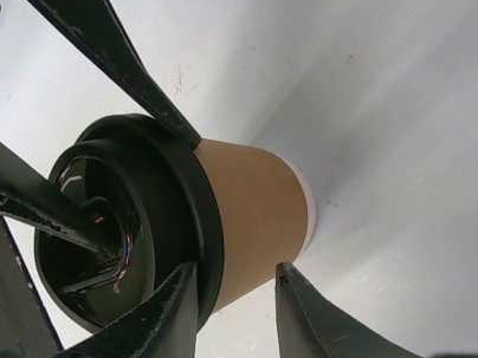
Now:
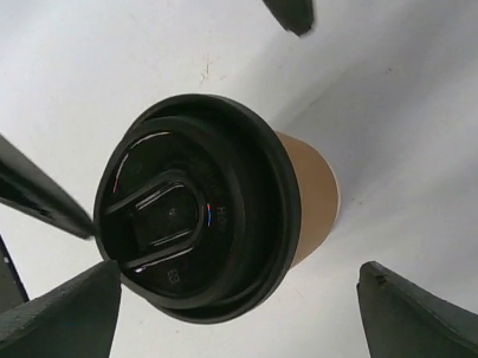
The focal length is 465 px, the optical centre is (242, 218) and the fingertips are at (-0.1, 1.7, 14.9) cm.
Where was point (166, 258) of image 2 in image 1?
[99, 284]
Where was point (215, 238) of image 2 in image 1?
[136, 263]
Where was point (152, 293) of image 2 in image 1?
[83, 320]
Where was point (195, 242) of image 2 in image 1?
[123, 268]
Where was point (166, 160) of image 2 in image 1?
[89, 183]
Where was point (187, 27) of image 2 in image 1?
[158, 40]
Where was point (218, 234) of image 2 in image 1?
[138, 260]
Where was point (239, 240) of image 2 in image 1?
[152, 266]
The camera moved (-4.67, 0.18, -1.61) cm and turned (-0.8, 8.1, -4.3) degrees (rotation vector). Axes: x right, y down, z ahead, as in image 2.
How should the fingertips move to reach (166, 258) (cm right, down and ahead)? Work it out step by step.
In image 1: (99, 284)
Lens distortion: small
Without the rotation = (99, 284) rotated by (0.8, -8.1, 4.3) degrees = (19, 267)
Shift in x = 19 - 166 = -147 px
Pixels from centre = 19 - 242 = -223 px
Depth = (focal length × move right - pixels from centre × move ahead) / shift = (465 × (-4.67) - (-223) × (-1.61)) / (-147) = (-2171.55 - 359.03) / (-147) = -2530.58 / (-147) = 17.2 cm
Right of the camera = (x - centre x) × depth / focal length = (166 - 242) × 17.2 / 465 = -2.8 cm
Down from the camera = (y - centre y) × depth / focal length = (258 - 218) × 17.2 / 465 = 1.5 cm
From the fingertips = (right, down, depth) - fingertips = (-2.8, 1.5, 17.2) - (-0.1, 1.7, 14.9) = (-2.7, -0.2, 2.3) cm
Would closing now pinch that exact spot? no
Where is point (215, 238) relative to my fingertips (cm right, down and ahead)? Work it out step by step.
In image 1: (136, 263)
Lens distortion: small
Without the rotation = (136, 263) rotated by (0.8, -8.1, 4.3) degrees = (61, 247)
Shift in x = 61 - 215 = -154 px
Pixels from centre = 61 - 242 = -181 px
Depth = (focal length × move right - pixels from centre × move ahead) / shift = (465 × (-4.67) - (-181) × (-1.61)) / (-154) = (-2171.55 - 291.41) / (-154) = -2462.96 / (-154) = 16.0 cm
Right of the camera = (x - centre x) × depth / focal length = (215 - 242) × 16.0 / 465 = -0.9 cm
Down from the camera = (y - centre y) × depth / focal length = (238 - 218) × 16.0 / 465 = 0.7 cm
From the fingertips = (right, down, depth) - fingertips = (-0.9, 0.7, 16.0) - (-0.1, 1.7, 14.9) = (-0.8, -1.0, 1.1) cm
Would closing now pinch that exact spot? maybe
